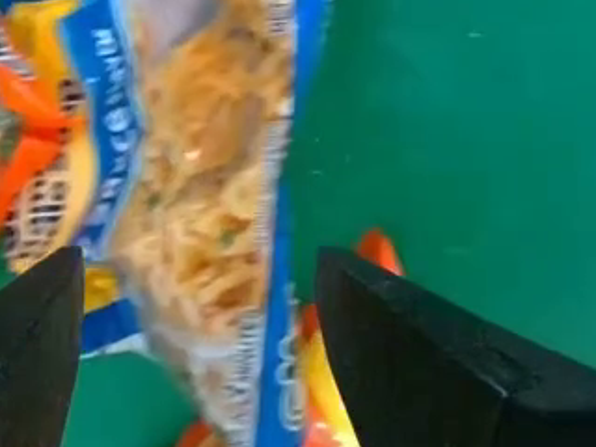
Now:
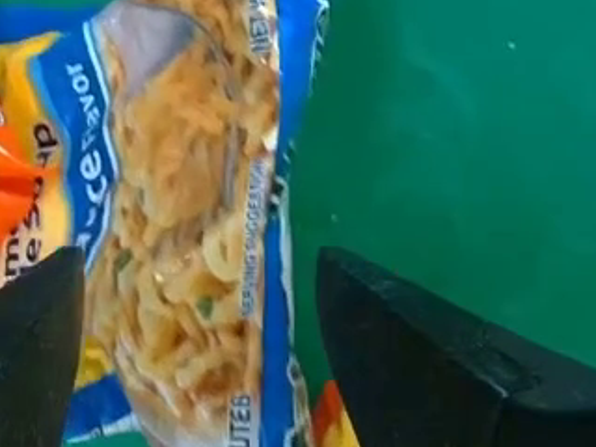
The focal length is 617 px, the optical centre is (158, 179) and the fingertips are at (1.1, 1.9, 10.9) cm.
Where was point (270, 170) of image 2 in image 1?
[284, 132]
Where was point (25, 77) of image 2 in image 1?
[52, 36]
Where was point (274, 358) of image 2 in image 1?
[279, 282]
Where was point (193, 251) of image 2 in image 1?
[216, 194]
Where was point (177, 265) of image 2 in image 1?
[202, 205]
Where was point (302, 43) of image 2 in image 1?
[314, 28]
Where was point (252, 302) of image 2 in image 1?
[263, 236]
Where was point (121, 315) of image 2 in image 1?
[155, 244]
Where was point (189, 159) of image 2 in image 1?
[213, 119]
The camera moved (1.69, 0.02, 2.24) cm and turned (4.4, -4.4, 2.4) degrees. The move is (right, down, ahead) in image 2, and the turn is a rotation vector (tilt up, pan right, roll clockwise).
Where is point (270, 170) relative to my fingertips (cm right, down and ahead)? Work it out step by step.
Same point in image 1: (284, 132)
Lens distortion: small
Without the rotation = (284, 132) rotated by (-4.4, 4.4, -2.4) degrees = (333, 173)
Shift in x = 333 - 270 = 63 px
Pixels from centre = 333 - 158 = 175 px
Depth = (focal length * move right - pixels from centre * move ahead) / shift = (617 * 1.69 - 175 * 2.24) / 63 = (1042.73 - 392) / 63 = 650.73 / 63 = 10.3 cm
Right of the camera = (x - centre x) * depth / focal length = (270 - 158) * 10.3 / 617 = 1.9 cm
Down from the camera = (y - centre y) * depth / focal length = (170 - 179) * 10.3 / 617 = -0.2 cm
Offset = (right, down, depth) - fingertips = (1.9, -0.2, 10.3) - (1.1, 1.9, 10.9) = (0.8, -2.1, -0.6) cm
Between the fingers? no
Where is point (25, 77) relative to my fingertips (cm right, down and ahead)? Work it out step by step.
Same point in image 1: (52, 36)
Lens distortion: small
Without the rotation = (52, 36) rotated by (-4.4, 4.4, -2.4) degrees = (97, 90)
Shift in x = 97 - 25 = 72 px
Pixels from centre = 97 - 158 = -61 px
Depth = (focal length * move right - pixels from centre * move ahead) / shift = (617 * 1.69 - (-61) * 2.24) / 72 = (1042.73 - (-136.64)) / 72 = 1179.37 / 72 = 16.4 cm
Right of the camera = (x - centre x) * depth / focal length = (25 - 158) * 16.4 / 617 = -3.5 cm
Down from the camera = (y - centre y) * depth / focal length = (77 - 179) * 16.4 / 617 = -2.7 cm
Offset = (right, down, depth) - fingertips = (-3.5, -2.7, 16.4) - (1.1, 1.9, 10.9) = (-4.6, -4.6, 5.5) cm
Between the fingers? no
